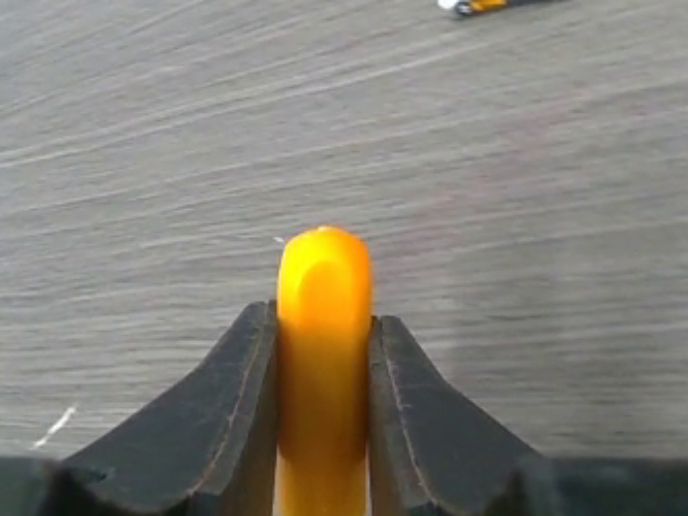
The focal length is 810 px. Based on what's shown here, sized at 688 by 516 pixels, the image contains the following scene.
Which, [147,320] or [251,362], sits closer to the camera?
[251,362]

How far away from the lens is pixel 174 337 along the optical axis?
0.277 m

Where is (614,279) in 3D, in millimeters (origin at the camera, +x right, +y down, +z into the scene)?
(68, 5, 204)

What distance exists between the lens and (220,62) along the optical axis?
30.5cm

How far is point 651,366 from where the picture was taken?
19.4cm

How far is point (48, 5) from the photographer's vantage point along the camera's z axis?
380mm

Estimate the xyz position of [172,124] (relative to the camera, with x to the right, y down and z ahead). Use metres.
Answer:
(-0.066, -0.051, 0.308)

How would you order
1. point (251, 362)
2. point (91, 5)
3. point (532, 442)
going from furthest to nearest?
point (91, 5)
point (532, 442)
point (251, 362)

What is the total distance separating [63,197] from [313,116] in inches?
4.82

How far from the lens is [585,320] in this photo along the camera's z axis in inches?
8.08

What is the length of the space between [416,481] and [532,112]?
17.4cm

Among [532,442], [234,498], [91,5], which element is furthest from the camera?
[91,5]

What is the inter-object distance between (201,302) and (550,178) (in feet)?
0.405

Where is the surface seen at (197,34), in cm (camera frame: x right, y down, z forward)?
(-5.8, -8.8, 31.6)

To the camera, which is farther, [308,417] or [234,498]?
[308,417]

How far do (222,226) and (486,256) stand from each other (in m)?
0.099

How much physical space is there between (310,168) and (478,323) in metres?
0.081

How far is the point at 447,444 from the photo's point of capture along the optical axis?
85 millimetres

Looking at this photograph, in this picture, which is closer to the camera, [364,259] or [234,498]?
[234,498]

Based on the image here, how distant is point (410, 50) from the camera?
25.8 cm

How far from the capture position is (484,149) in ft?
0.768

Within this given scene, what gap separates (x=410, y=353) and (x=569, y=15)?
5.95 inches

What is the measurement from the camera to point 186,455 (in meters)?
0.081
